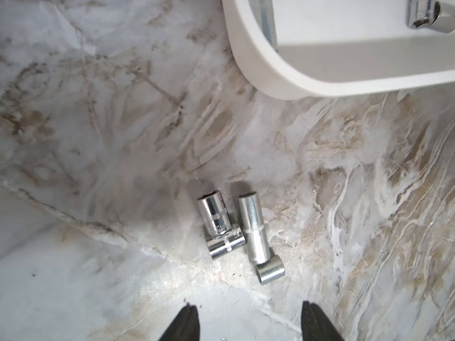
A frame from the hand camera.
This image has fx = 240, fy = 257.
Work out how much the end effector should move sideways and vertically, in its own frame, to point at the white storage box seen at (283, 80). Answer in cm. In gripper coordinates, pointing the fingers straight at the white storage box seen at (283, 80) calls for a shift of 1.5 cm to the right and 7.8 cm up.
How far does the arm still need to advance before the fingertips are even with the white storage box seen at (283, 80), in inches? The white storage box seen at (283, 80) is 2.3 in ahead.
